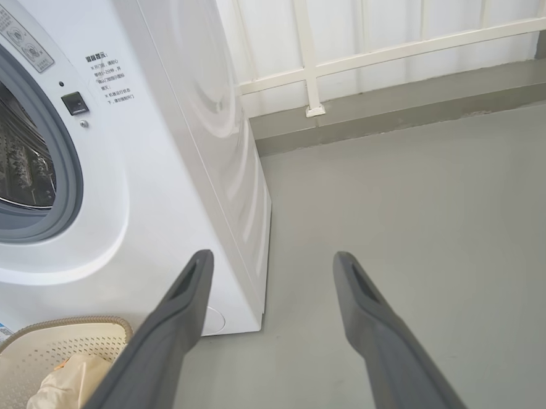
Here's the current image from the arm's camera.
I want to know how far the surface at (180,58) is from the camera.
35.6 cm from the camera.
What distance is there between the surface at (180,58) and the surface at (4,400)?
I get 61.4 cm.
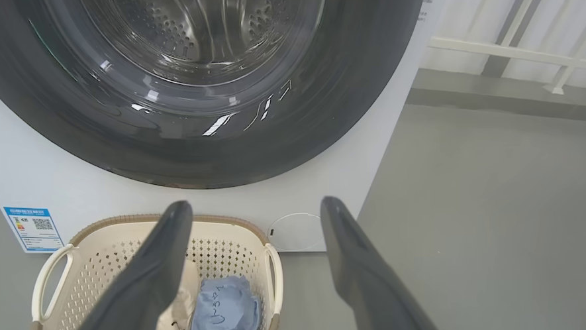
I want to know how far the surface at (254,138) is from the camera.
41.0 cm from the camera.
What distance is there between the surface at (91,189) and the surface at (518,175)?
I get 110.1 cm.
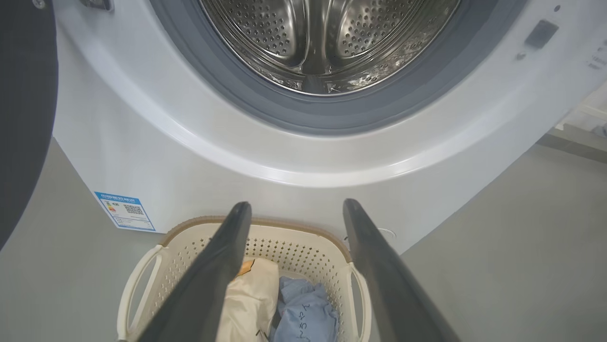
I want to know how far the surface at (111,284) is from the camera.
36.8 cm from the camera.
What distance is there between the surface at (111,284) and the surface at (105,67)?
I get 34.6 cm.
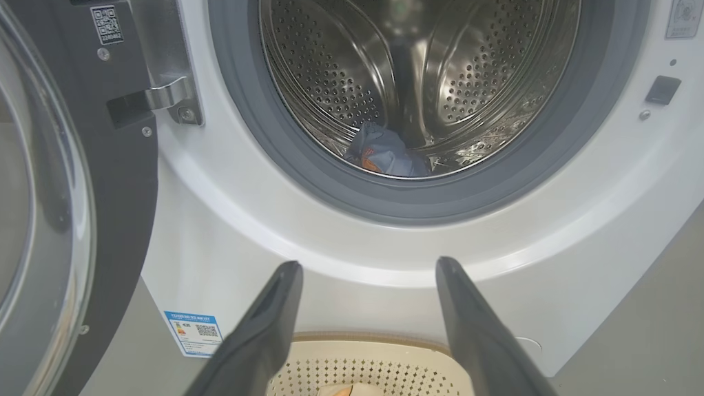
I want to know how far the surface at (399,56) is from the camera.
55.2 cm from the camera.
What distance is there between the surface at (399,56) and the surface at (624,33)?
I get 35.2 cm.
